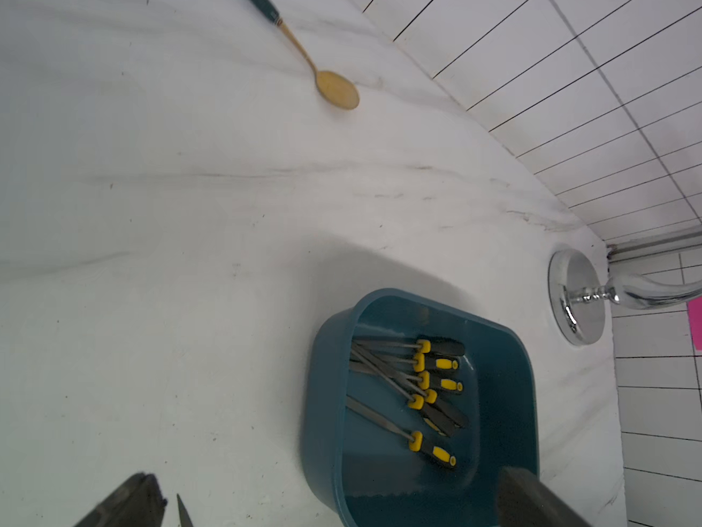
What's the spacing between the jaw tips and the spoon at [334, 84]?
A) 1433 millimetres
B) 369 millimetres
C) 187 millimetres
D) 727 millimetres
B)
